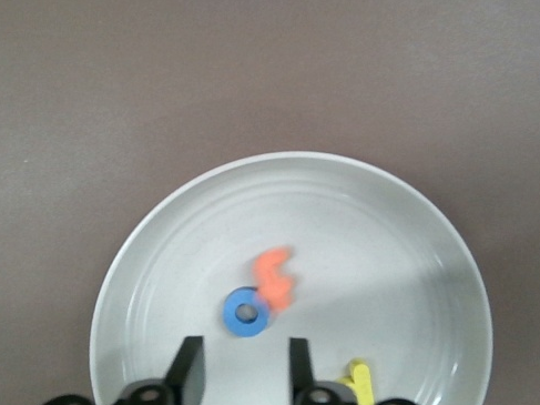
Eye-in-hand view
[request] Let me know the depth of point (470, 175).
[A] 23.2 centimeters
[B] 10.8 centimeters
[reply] [A] 23.2 centimeters
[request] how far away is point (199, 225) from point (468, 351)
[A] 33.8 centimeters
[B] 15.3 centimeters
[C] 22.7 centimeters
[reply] [B] 15.3 centimeters
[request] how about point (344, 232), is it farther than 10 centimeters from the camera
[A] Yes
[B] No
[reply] [A] Yes
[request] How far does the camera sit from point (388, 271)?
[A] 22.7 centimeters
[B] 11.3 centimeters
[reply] [A] 22.7 centimeters
